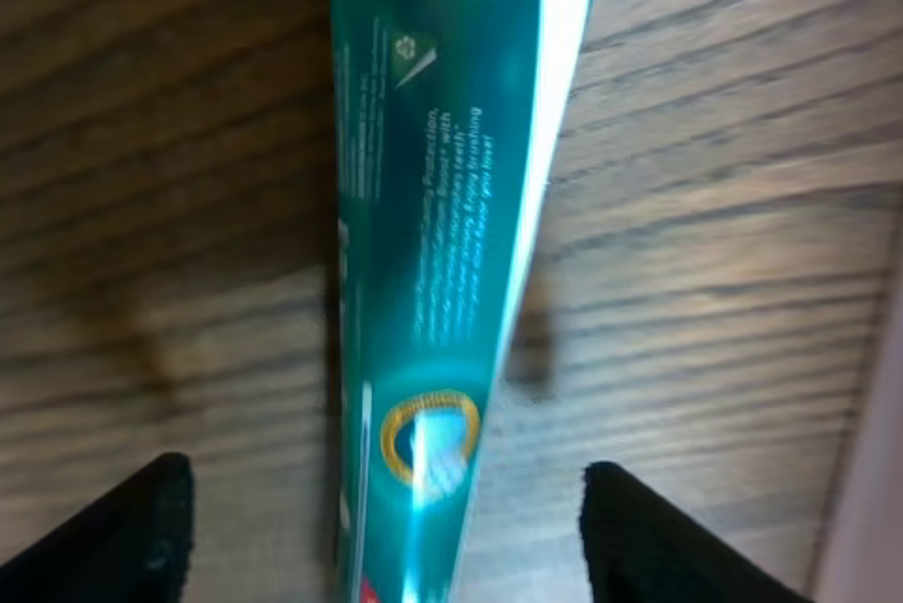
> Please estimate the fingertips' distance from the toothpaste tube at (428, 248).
0.042 meters
